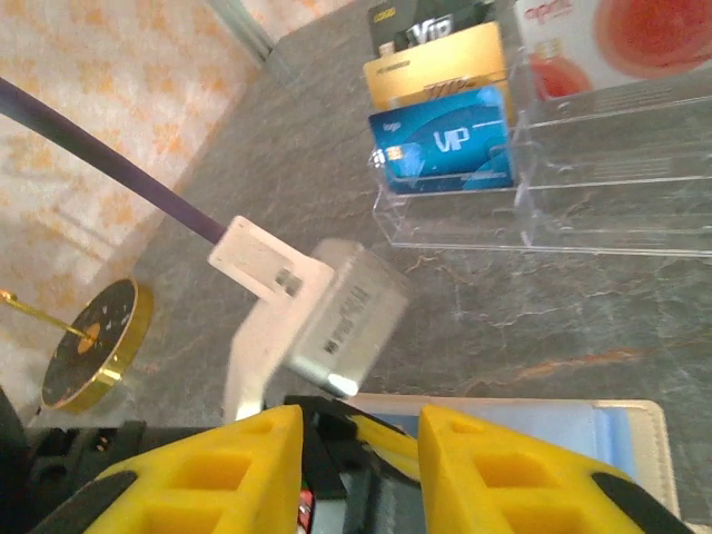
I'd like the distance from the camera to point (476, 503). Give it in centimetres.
5.7 centimetres
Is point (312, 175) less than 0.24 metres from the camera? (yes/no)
No
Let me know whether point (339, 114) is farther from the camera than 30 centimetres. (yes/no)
Yes
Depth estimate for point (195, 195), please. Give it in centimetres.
58.0 centimetres
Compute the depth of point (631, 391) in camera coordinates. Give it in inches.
7.1 inches
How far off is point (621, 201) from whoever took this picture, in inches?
9.0 inches
